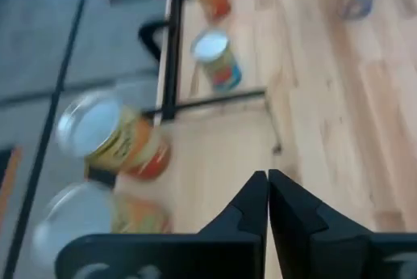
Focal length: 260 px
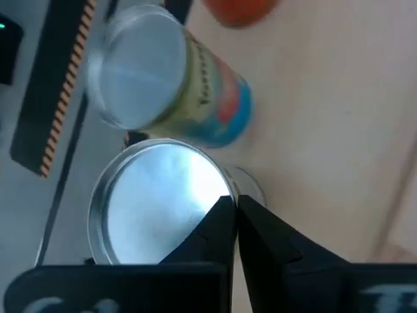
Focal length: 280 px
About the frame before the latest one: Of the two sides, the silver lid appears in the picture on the left.
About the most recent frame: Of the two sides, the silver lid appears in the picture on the left.
